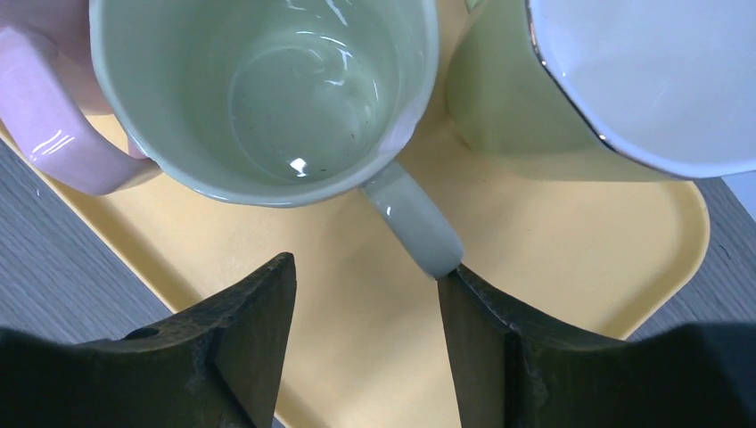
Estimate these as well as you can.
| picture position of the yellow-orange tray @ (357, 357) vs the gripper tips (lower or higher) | lower |
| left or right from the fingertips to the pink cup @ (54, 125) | left |
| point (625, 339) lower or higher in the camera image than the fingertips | lower |
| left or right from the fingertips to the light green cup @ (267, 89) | left |
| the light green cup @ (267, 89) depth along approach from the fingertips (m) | 0.070 |
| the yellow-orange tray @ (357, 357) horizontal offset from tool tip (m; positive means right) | -0.005 |
